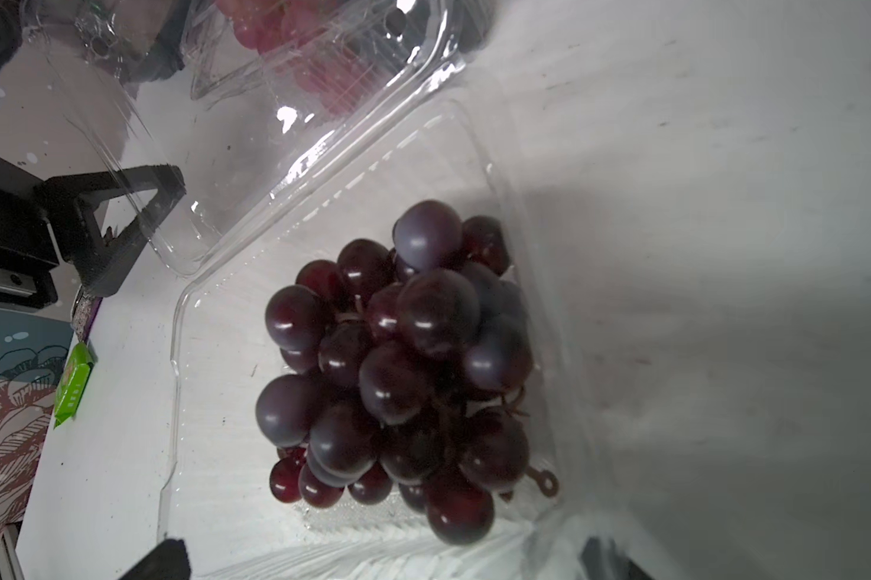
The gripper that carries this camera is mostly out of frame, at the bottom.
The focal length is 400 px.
Only counting the approach direction, the open container at (184, 372) is forward of the fingertip plane by 20 centimeters.
For the tool tip to get to the dark grapes at (396, 374), move it 0 centimeters to the right, 3 centimeters up and 3 centimeters forward.
To reach the open container at (184, 372), the hand has to go left.
